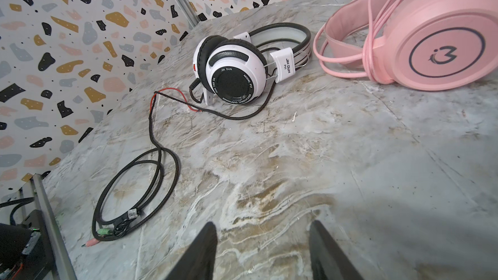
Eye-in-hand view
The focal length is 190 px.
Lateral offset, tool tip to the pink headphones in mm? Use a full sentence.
For the fingers to line up with the pink headphones, the hand should shift 157 millimeters to the right.
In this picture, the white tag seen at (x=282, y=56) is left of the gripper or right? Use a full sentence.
Measured against the claw, the white tag seen at (x=282, y=56) lies right.
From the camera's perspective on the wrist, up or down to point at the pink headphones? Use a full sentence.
The gripper, to aim squarely at the pink headphones, must move in the image up.
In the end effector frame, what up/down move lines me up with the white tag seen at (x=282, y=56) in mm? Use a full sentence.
From the hand camera's perspective, the white tag seen at (x=282, y=56) is offset from the gripper centerline by 41 millimeters up.
